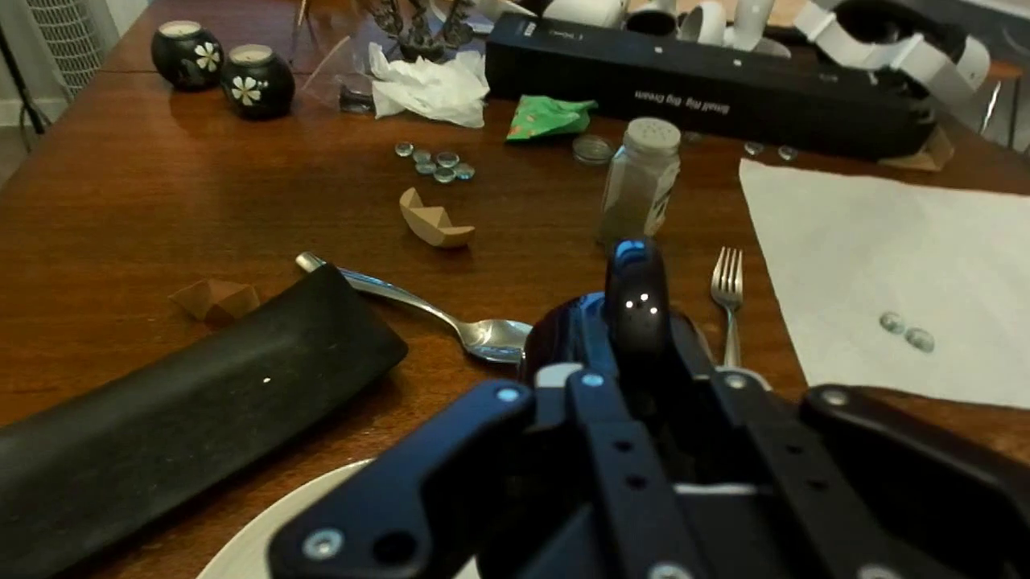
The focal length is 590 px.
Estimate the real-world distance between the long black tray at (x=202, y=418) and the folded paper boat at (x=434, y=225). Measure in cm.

21.4 cm.

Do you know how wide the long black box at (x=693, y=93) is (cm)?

9.5 cm.

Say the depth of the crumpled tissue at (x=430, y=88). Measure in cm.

61.8 cm.

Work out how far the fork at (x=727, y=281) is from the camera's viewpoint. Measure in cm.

47.6 cm.

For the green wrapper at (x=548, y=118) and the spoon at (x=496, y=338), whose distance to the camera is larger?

The green wrapper.

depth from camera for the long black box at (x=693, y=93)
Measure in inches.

24.4 in.

